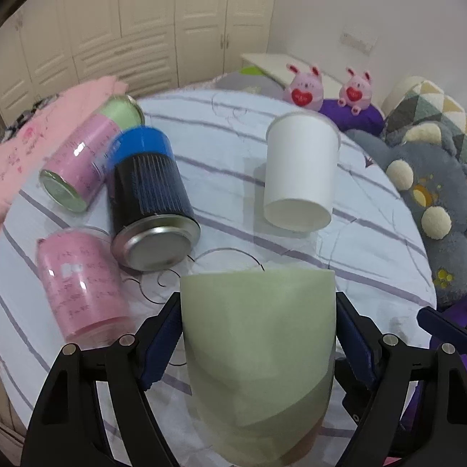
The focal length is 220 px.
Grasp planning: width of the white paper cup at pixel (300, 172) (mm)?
56 millimeters

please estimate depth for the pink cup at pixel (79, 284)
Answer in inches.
3.8 inches

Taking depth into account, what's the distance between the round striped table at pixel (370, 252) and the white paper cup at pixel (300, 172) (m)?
0.100 meters

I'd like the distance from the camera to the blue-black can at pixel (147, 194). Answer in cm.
12.5 centimeters

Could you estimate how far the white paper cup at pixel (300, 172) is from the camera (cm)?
15.2 centimeters

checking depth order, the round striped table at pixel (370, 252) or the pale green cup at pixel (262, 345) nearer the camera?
the pale green cup

